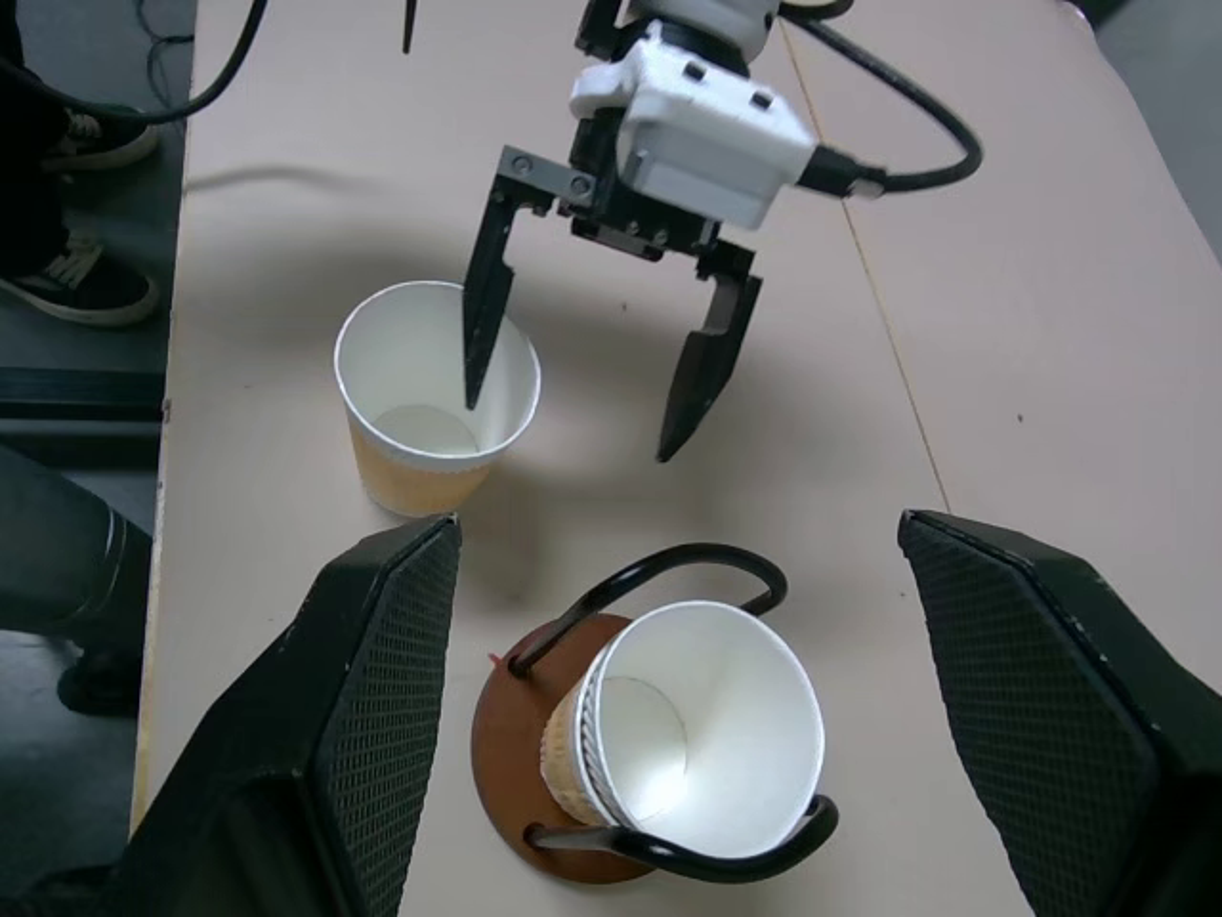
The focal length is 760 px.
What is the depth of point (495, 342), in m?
0.28
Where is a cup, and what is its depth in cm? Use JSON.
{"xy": [684, 740], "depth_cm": 32.6}
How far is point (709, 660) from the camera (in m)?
0.27
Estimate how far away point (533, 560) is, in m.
0.34
